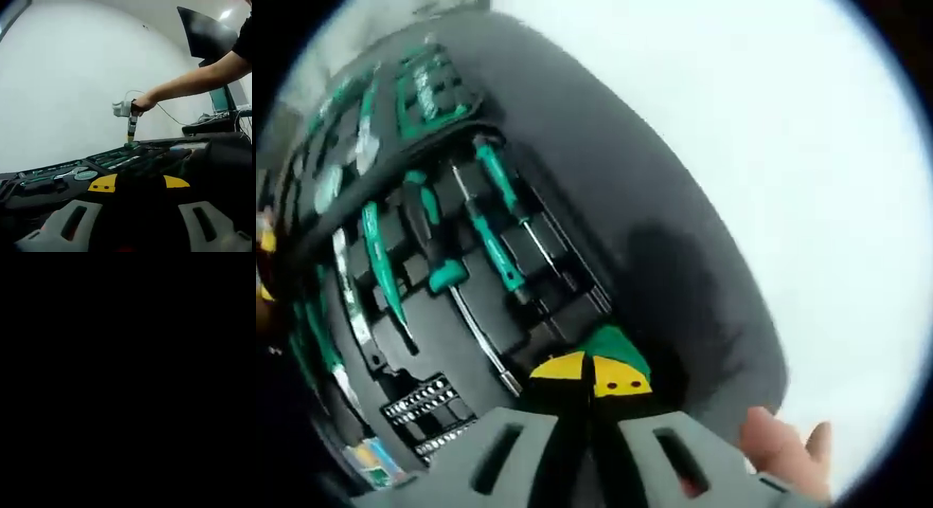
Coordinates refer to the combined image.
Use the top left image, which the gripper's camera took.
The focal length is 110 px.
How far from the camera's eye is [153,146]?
420 millimetres

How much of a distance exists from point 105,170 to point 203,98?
240.6cm

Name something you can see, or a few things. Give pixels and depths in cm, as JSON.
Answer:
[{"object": "toolbox", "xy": [127, 157], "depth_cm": 33.5}]

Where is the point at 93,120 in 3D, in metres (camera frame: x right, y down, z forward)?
(-0.196, -0.033, 0.655)

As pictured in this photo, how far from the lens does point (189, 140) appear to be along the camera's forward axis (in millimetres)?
363

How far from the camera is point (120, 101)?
411mm

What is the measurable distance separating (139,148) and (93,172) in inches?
9.30

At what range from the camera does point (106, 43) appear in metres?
0.746

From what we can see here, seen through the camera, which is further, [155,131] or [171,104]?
[171,104]

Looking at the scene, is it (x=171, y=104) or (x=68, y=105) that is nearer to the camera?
(x=68, y=105)

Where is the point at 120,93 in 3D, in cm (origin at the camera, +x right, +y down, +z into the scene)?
(-4.3, -23.7, 78.5)

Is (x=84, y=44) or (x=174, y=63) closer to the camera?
(x=84, y=44)

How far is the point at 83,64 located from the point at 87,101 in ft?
0.880

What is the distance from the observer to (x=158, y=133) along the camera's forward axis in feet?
3.207

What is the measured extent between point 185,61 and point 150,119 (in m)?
1.724

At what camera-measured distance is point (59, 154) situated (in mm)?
509

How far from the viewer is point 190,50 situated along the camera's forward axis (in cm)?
39.8

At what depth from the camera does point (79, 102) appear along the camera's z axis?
2.012 feet
